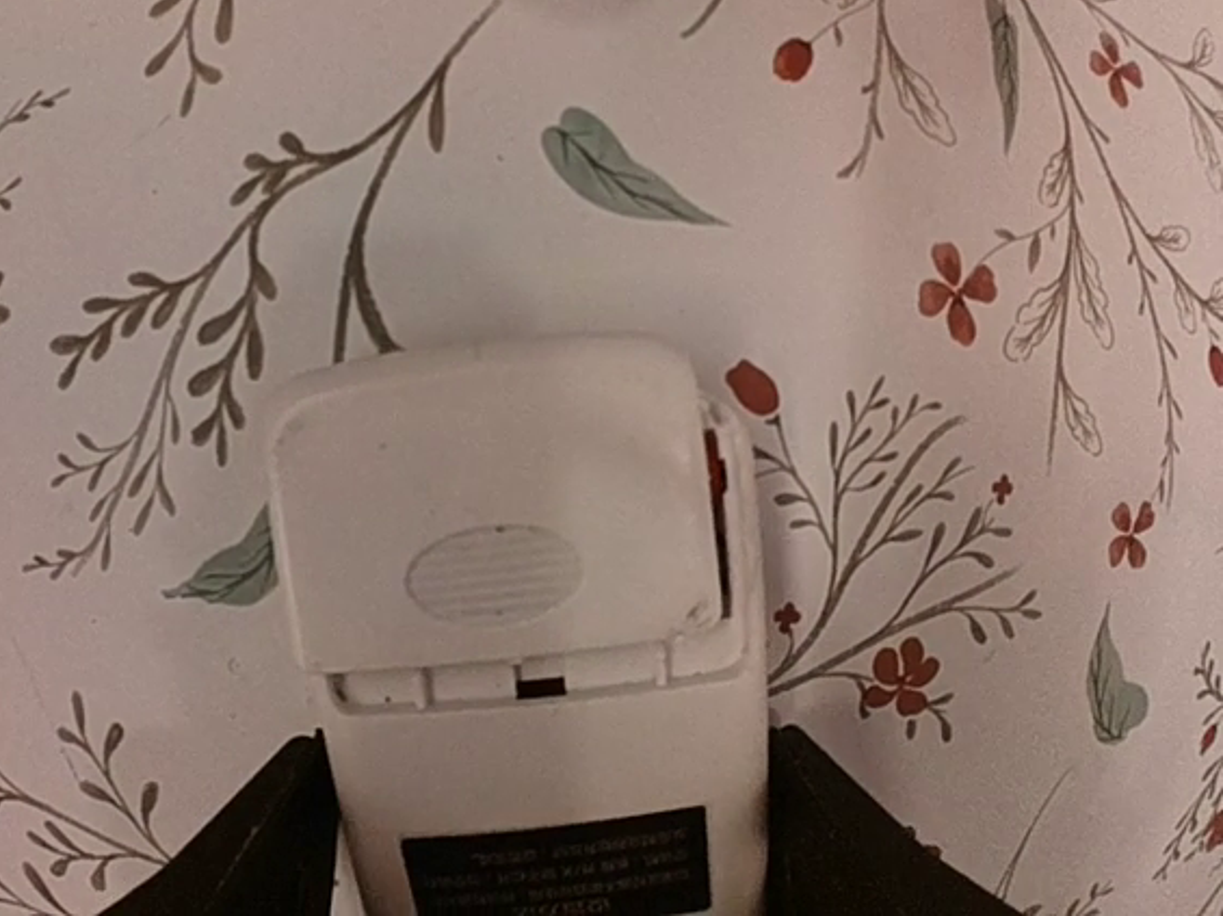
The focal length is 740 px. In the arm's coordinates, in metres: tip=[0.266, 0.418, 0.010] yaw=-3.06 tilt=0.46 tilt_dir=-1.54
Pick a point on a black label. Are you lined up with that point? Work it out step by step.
Black label: pixel (643, 862)
Spot straight below the gripper: (542, 773)
Gap right in the picture ≈ 0.012 m
Gap up in the picture ≈ -0.005 m
Picture right, in the arm's axes = (cos(yaw), sin(yaw)) = (cos(-3.06), sin(-3.06)) = (-0.997, -0.082)
Picture up, in the arm's axes = (-sin(yaw), cos(yaw)) = (0.082, -0.997)
Move = gap right × picture right + gap up × picture up = 0.012 × (-0.997, -0.082) + (-0.005) × (0.082, -0.997) = (-0.012, 0.004) m
Target = tip + move = (0.266, 0.418) + (-0.012, 0.004) = (0.254, 0.422) m
Length of the move = √((-0.012)² + 0.004²) = 0.013 m
Lined up (within 0.02 m)? 0.013 < 0.02, so yes
